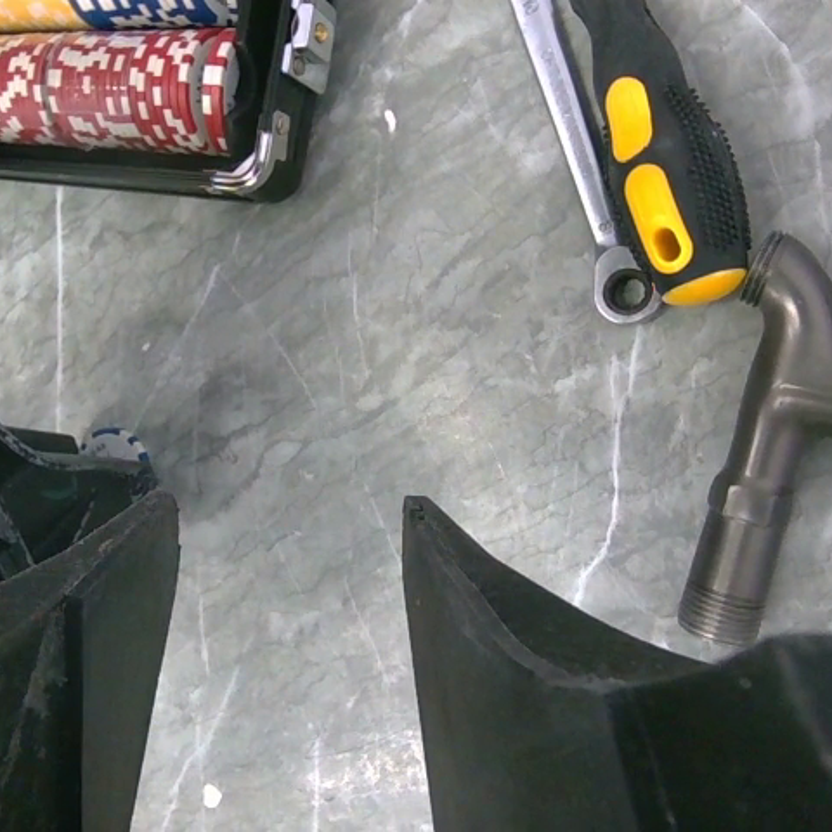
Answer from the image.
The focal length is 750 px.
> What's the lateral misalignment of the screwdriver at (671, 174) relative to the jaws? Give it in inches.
About 3.8 inches to the right, I think.
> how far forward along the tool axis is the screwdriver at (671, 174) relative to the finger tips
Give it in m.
Roughly 0.086 metres.
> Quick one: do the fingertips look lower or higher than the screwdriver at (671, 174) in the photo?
In the photo, the fingertips appear lower than the screwdriver at (671, 174).
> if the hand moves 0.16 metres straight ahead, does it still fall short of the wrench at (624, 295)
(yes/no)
No
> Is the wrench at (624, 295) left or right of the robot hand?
Pretty sure it's right.
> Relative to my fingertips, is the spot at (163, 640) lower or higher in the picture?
In the picture, the spot at (163, 640) appears lower than the fingertips.
